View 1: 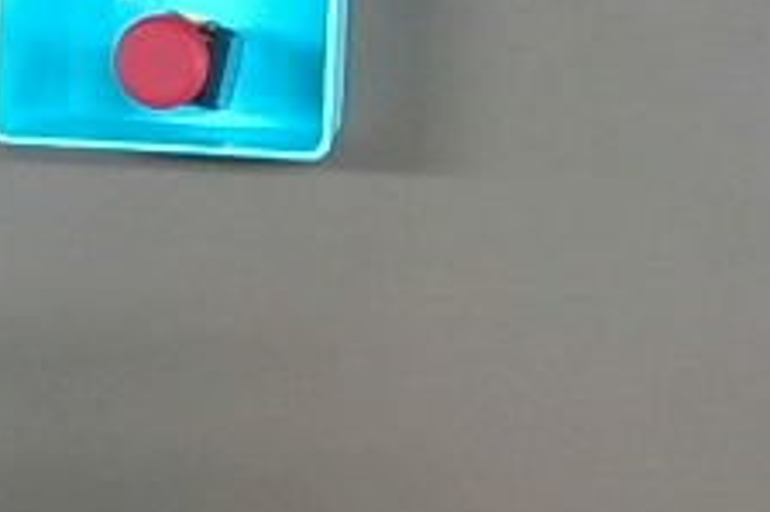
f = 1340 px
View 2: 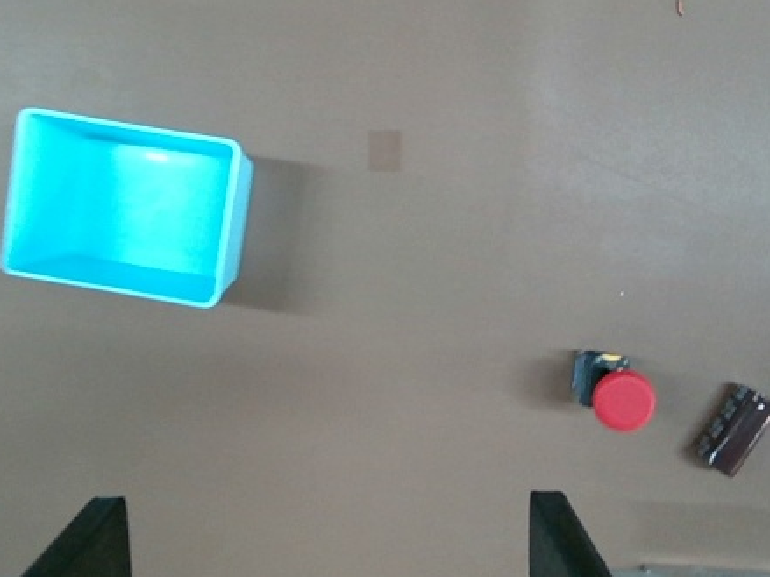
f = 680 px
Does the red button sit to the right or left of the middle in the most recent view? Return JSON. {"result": "right"}
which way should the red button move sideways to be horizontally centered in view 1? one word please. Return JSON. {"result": "right"}
